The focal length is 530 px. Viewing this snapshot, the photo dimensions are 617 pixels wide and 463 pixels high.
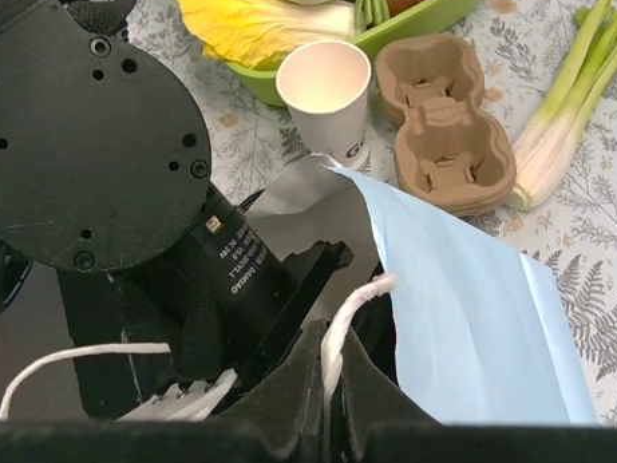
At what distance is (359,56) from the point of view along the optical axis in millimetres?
497

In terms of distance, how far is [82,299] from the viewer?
0.552m

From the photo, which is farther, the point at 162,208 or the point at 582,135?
the point at 582,135

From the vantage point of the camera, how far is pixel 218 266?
0.205 metres

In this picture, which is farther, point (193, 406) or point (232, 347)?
point (232, 347)

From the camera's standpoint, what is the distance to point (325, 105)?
52.1cm

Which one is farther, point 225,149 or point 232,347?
point 225,149

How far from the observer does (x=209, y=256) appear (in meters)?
0.203

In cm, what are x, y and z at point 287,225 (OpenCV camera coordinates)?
(-1.0, -0.3, 25.9)

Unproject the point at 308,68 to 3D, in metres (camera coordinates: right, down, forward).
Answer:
(0.001, -0.155, 0.514)

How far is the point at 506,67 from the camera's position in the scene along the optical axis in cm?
60.5

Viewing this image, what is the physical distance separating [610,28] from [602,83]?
0.255 feet

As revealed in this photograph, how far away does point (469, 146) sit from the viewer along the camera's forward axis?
515 millimetres

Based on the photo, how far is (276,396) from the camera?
0.089 m

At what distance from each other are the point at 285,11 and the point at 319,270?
42.4cm

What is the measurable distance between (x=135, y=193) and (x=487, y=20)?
2.045ft

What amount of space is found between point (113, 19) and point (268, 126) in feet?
1.402

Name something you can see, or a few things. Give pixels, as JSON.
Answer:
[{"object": "bag handle", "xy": [356, 304]}]
